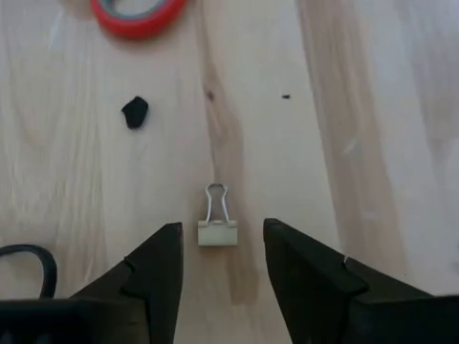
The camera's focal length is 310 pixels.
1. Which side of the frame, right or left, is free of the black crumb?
right
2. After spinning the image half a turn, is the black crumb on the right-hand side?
yes
